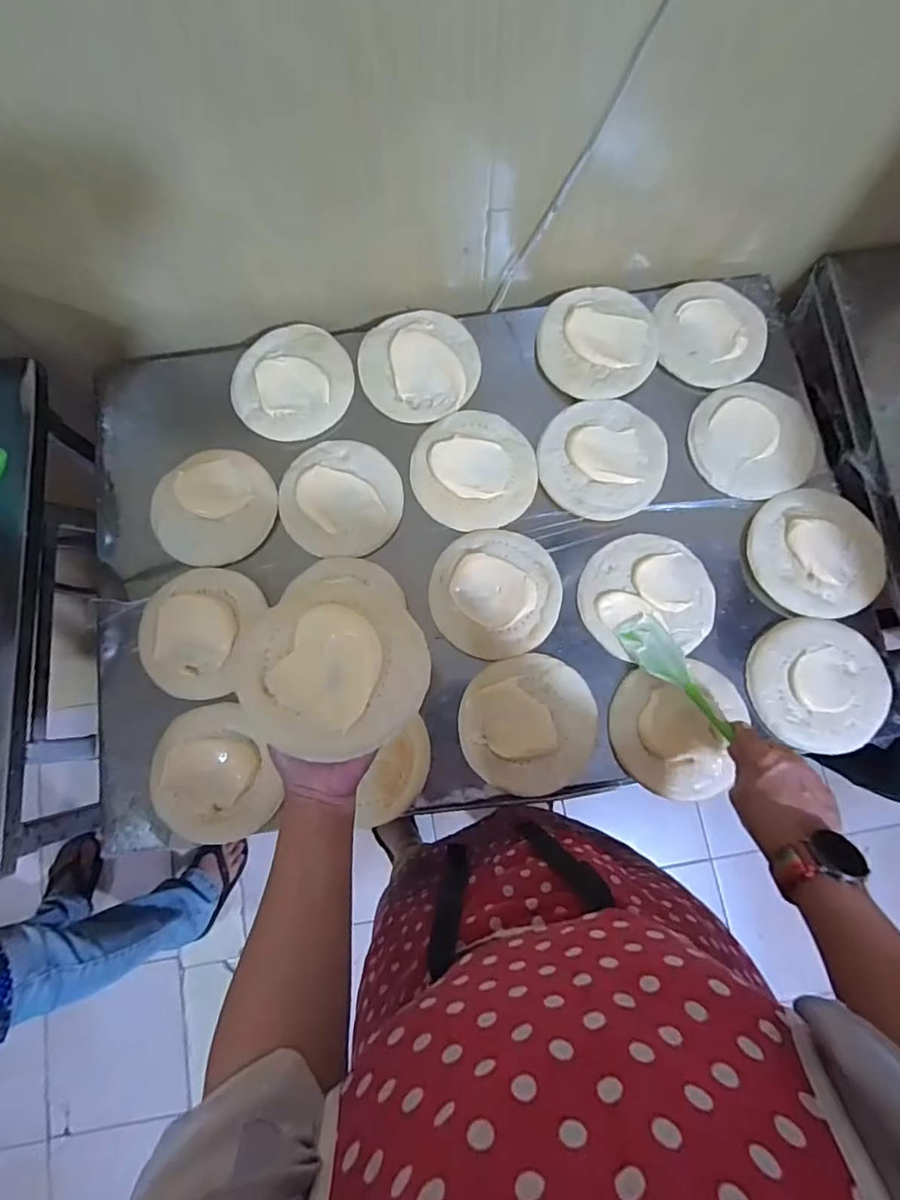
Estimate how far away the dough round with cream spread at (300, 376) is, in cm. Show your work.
Edge pixels: (230, 385), (355, 384)
Physical size ≈ 15.7 cm
Apparent size = sqrt((355 - 230)^2 + (385 - 384)^2) = 125 px
Focal length ≈ 550 px
Depth = focal length * physical size / apparent size = 550 * 15.7 / 125 = 69.1 cm
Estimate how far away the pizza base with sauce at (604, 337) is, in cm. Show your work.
Edge pixels: (535, 343), (658, 343)
Physical size ≈ 15.6 cm
Apparent size = 658 - 535 = 123 px
Depth = focal length * physical size / apparent size = 550 * 15.6 / 123 = 69.8 cm
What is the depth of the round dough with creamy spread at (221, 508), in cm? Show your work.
Edge pixels: (150, 508), (277, 508)
Physical size ≈ 15.1 cm
Apparent size = 277 - 150 = 127 px
Depth = focal length * physical size / apparent size = 550 * 15.1 / 127 = 65.4 cm
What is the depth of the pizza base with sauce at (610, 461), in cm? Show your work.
Edge pixels: (536, 457), (668, 457)
Physical size ≈ 16.2 cm
Apparent size = 668 - 536 = 132 px
Depth = focal length * physical size / apparent size = 550 * 16.2 / 132 = 67.5 cm
